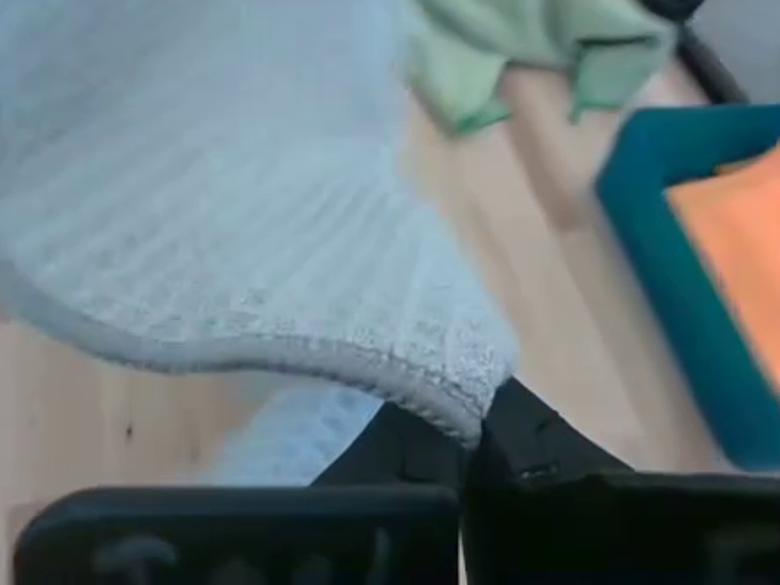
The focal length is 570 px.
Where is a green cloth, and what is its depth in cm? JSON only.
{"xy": [512, 4], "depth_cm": 49.0}
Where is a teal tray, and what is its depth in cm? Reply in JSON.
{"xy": [676, 142], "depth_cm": 44.5}
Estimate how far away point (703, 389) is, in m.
0.365
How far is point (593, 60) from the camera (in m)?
0.492
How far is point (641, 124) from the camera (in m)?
0.414
